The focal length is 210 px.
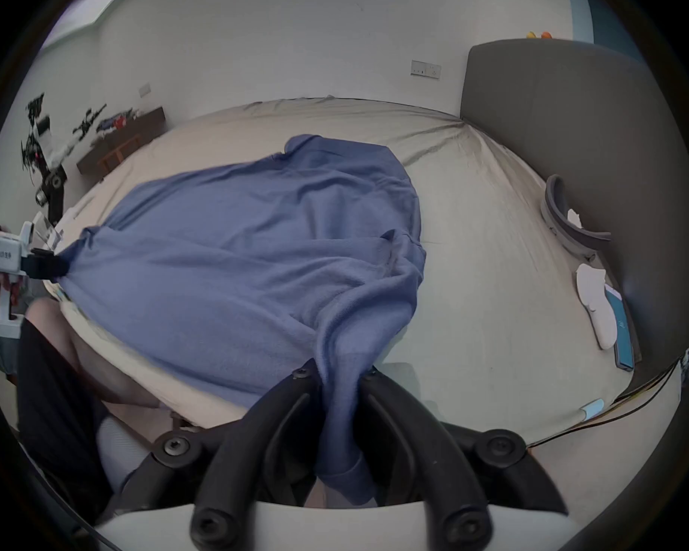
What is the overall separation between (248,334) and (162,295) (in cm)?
10.9

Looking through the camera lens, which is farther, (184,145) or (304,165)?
(184,145)

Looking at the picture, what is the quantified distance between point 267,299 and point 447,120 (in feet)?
3.48

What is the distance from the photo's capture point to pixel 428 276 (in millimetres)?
198

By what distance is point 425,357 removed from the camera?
0.15 m

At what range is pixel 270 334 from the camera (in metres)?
0.14

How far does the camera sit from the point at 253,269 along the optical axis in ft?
0.60

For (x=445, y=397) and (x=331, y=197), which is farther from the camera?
(x=331, y=197)

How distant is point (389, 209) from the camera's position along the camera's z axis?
0.775ft

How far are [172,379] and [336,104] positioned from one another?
112.2 cm

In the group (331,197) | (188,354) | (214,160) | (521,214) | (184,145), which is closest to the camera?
(188,354)

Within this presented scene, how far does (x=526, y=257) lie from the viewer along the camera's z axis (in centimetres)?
21.6

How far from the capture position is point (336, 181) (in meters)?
0.27

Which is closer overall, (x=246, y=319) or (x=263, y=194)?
(x=246, y=319)

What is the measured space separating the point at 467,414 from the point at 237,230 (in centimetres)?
28.1

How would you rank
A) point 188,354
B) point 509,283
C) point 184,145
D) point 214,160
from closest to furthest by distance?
point 188,354, point 509,283, point 214,160, point 184,145

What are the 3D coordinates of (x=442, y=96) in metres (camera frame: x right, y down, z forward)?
(0.593, -1.063, 0.878)

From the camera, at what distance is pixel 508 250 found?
0.731 ft

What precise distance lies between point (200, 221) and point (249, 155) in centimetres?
24.9

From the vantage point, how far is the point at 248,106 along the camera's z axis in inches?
37.88

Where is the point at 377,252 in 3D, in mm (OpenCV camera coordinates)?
(31, -21, 196)

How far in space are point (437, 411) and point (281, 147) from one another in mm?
523

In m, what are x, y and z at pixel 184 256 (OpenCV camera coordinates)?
(-0.174, -0.021, 0.188)
